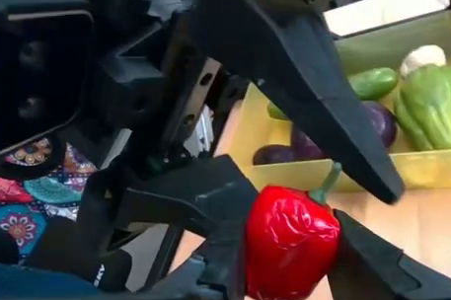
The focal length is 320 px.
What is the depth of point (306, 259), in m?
0.09
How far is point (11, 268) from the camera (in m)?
0.60
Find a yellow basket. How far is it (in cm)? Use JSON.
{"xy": [437, 167], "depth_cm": 27.3}
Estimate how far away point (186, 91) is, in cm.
12.4
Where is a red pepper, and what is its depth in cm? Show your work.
Location: (290, 234)
Edges: (247, 233), (339, 233)
Size in pixels = 339 - 247 = 92 px
Actual size: about 2.6 cm
Depth = focal length * actual size / size in pixels = 320 * 2.6 / 92 = 9.0 cm
